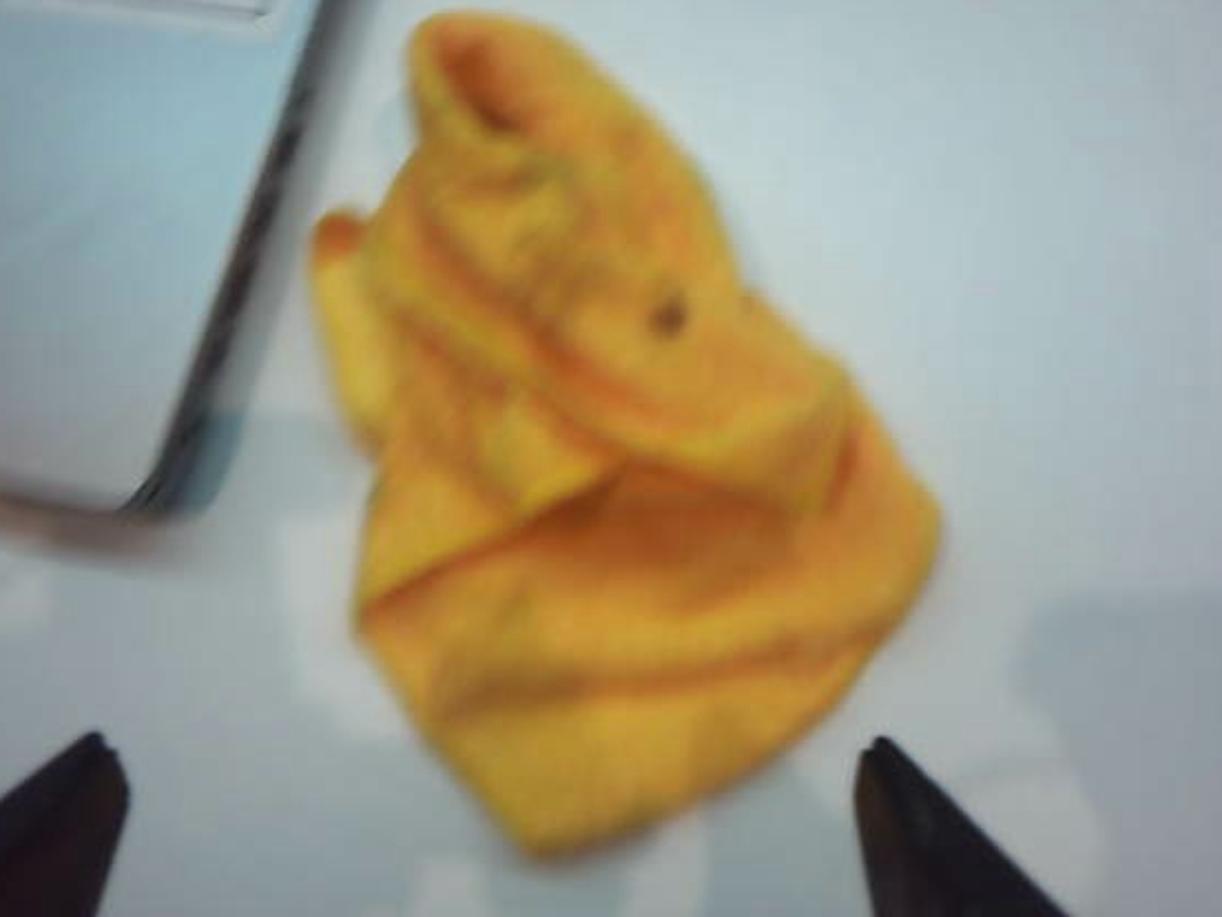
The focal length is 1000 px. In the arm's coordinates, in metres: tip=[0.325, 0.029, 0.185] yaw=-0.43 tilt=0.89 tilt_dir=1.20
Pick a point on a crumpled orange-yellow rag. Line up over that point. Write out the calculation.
Crumpled orange-yellow rag: at (594, 495)
Going straight down, the gripper lands at: (593, 756)
Error right in the image ≈ 0.000 m
Error up in the image ≈ 0.060 m
Image right, in the arm's axes = (cos(yaw), sin(yaw)) = (cos(-0.43), sin(-0.43)) = (0.909, -0.417)
Image up, in the arm's axes = (-sin(yaw), cos(yaw)) = (0.417, 0.909)
Move = error right · image right + error up · image up = 0.000 · (0.909, -0.417) + 0.060 · (0.417, 0.909) = (0.025, 0.055) m
New position = tip + move = (0.325, 0.029) + (0.025, 0.055) = (0.350, 0.084) m
Length of the move = √(0.025² + 0.055²) = 0.060 m
Already lined up (within 0.02 m)? 0.060 ≥ 0.02, so no
